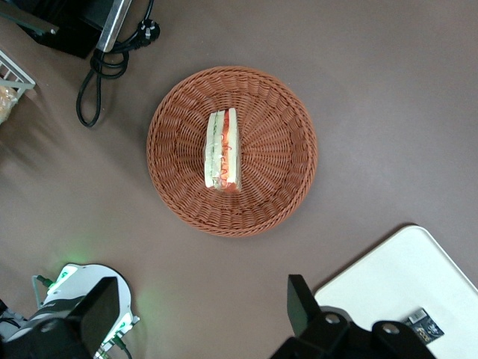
How much jaw opening does the sandwich at (222, 149) require?

The sandwich at (222, 149) is approximately 5.6 cm in width.

From this vantage point, how far off is the sandwich at (222, 149)?

From the lens, the sandwich at (222, 149) is about 45.9 cm away.

10 cm of clearance, enough for the basket at (279, 188)? True or false?

False.

